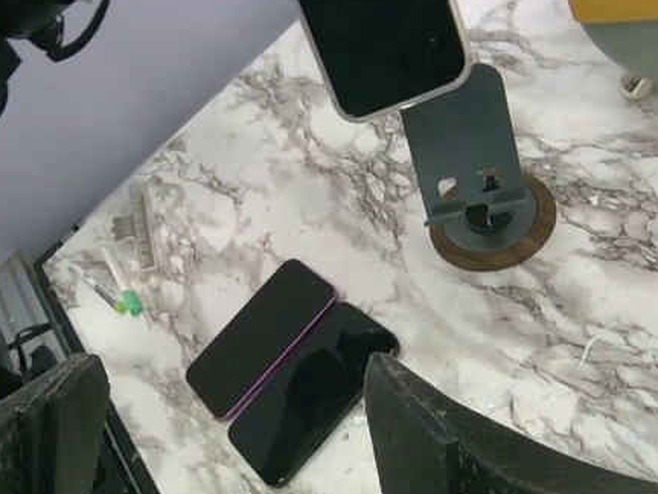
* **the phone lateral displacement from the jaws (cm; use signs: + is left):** -6.8
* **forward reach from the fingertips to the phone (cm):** 22.8
